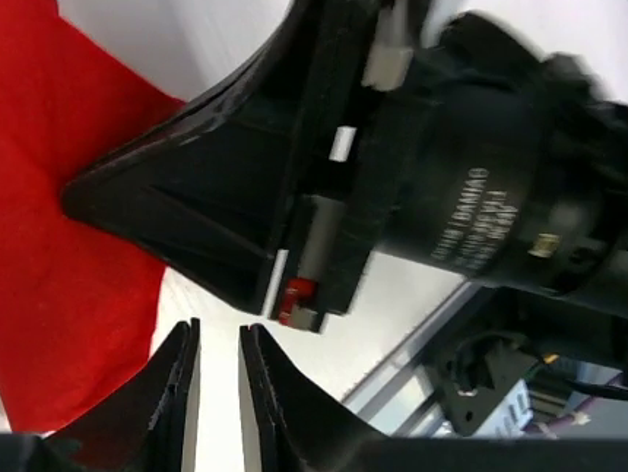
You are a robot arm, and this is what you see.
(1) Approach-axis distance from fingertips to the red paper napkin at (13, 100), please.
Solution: 8.3 cm
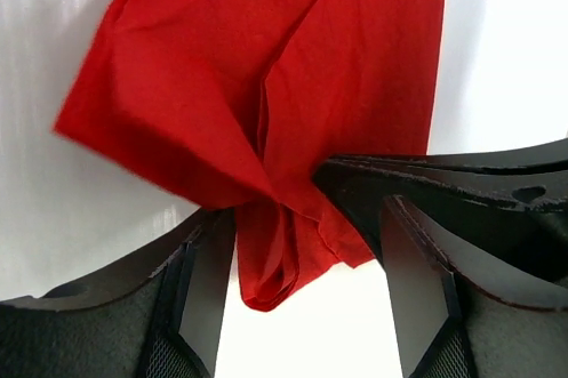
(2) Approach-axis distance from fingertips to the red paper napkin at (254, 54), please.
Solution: 4.1 cm
